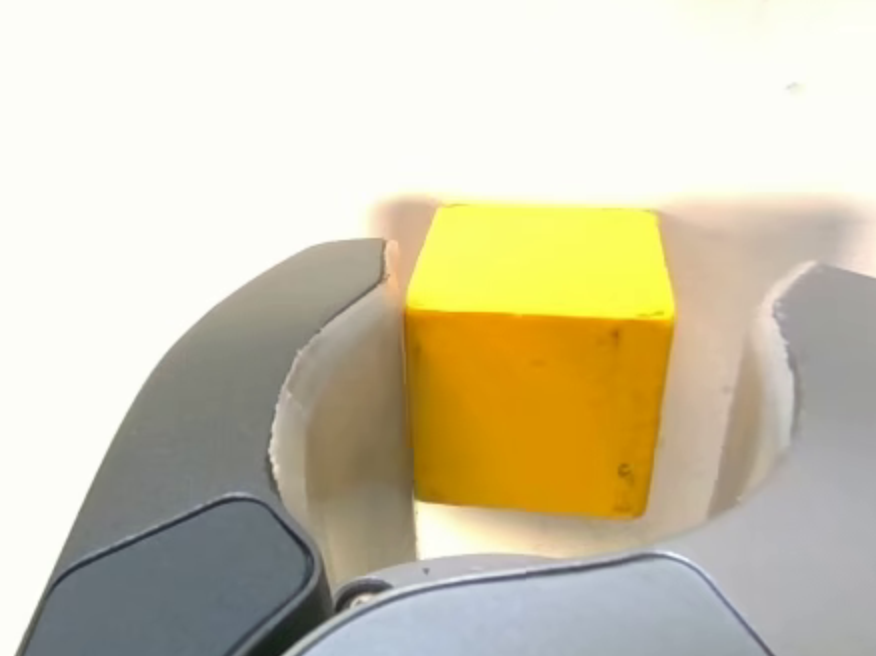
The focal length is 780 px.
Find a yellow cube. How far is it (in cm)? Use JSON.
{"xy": [539, 305], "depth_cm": 11.1}
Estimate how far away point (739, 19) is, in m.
0.124
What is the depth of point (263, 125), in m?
0.149
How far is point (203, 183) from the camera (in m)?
0.158
